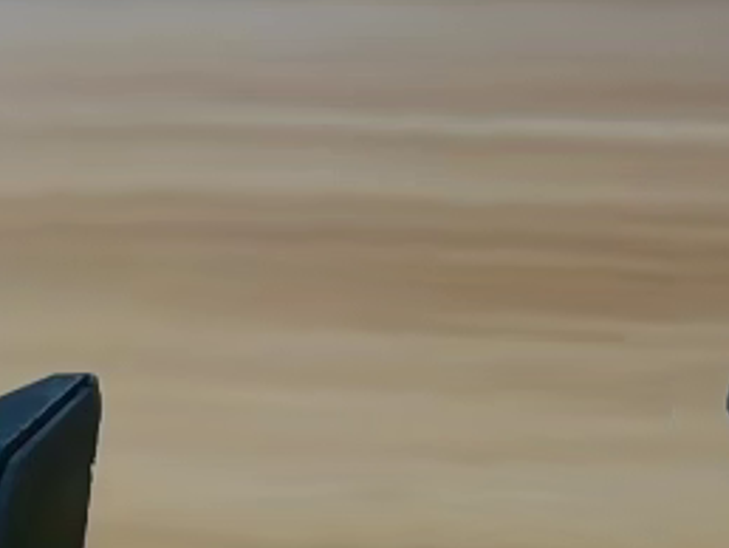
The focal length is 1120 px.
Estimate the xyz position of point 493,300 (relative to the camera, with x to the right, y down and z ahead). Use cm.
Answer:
(4.2, 0.9, 36.7)

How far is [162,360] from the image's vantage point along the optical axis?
0.342 metres

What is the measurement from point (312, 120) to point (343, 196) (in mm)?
65

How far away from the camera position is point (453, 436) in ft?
1.026

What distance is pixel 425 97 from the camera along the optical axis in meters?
0.496

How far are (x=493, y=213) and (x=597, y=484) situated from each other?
144mm

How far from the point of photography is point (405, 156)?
17.82 inches

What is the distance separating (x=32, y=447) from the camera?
9.9 cm

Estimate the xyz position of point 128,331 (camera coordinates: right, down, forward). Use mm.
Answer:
(-76, 19, 353)

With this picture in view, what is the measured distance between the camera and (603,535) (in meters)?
0.281

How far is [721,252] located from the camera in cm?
39.3

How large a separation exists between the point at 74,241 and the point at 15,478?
1.033 feet

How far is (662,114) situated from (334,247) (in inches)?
6.76

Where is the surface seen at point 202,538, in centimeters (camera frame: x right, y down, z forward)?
(-4.2, 6.8, 28.0)

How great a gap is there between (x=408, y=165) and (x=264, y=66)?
0.111 metres

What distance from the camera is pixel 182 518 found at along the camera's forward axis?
0.936 feet

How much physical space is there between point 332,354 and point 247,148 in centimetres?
14.2

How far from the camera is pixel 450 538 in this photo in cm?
28.0
